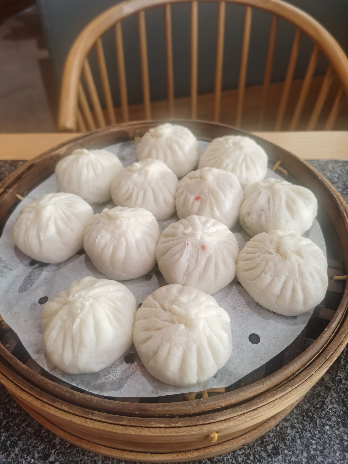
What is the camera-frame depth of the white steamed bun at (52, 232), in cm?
32.4
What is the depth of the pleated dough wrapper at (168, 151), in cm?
40.4
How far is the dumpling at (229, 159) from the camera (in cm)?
38.7
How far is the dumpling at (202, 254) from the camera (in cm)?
30.0
